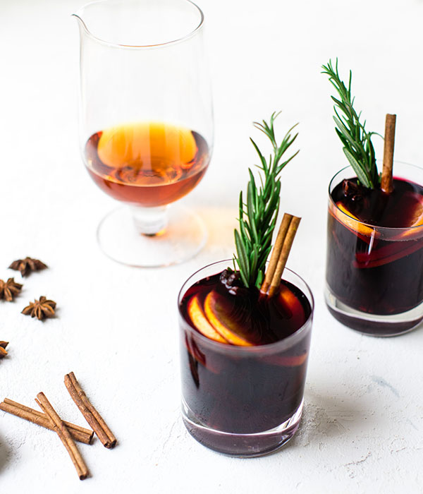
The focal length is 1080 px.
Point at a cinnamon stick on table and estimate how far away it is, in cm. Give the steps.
Location: (63, 435)
Edges: (39, 393), (87, 476)
Apparent span = sqrt((87 - 39)^2 + (476 - 393)^2) = 96 px
Actual span ≈ 5.9 cm
Distance from the camera = focal length * actual span / apparent span = 1080 * 5.9 / 96 = 66.4 cm
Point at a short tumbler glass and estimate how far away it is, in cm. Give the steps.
Location: (242, 383)
Edges: (227, 260), (244, 456)
Apparent span = sqrt((244 - 227)^2 + (456 - 260)^2) = 197 px
Actual span ≈ 11.5 cm
Distance from the camera = focal length * actual span / apparent span = 1080 * 11.5 / 197 = 63.0 cm
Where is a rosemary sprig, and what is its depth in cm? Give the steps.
Location: (260, 208)
Edges: (246, 286), (278, 113)
Apparent span = sqrt((278 - 246)^2 + (286 - 113)^2) = 176 px
Actual span ≈ 10.5 cm
Distance from the camera = focal length * actual span / apparent span = 1080 * 10.5 / 176 = 64.4 cm
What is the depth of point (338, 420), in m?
0.69
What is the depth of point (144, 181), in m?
0.79
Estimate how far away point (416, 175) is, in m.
0.75
